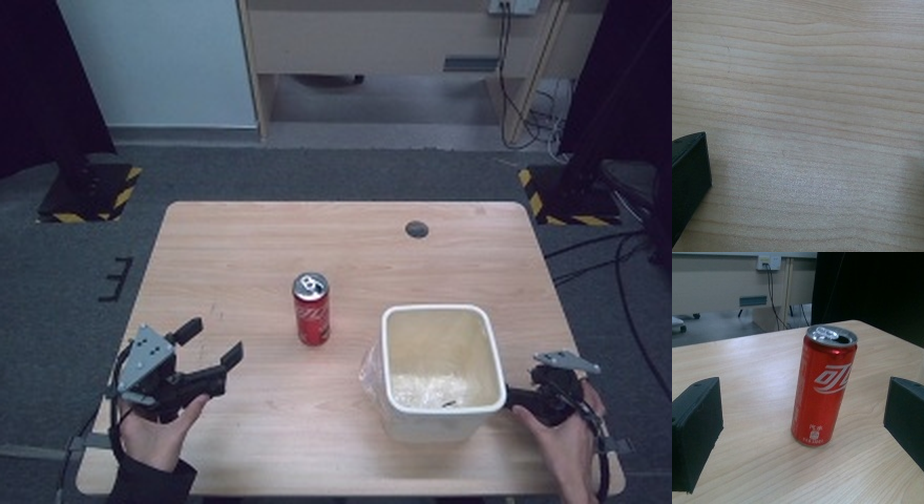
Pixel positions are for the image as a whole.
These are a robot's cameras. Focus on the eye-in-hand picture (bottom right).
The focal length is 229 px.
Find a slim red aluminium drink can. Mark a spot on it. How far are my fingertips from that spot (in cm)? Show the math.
Where the fingertips would meet: pixel (799, 393), depth ≈ 11.4 cm
Slim red aluminium drink can: pixel (822, 389), depth ≈ 24.2 cm
Ahead = object depth - fingertip depth = 24.2 - 11.4 = 12.8 cm
Right of the fingertips ≈ 3.5 cm
Down from the fingertips ≈ 0.5 cm
Straight-line distance = √(ahead² + right² + down²) = √(12.8² + 3.5² + 0.5²) = 13.3 cm
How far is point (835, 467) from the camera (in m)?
0.27
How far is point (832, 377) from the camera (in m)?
0.23
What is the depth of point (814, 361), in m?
0.23
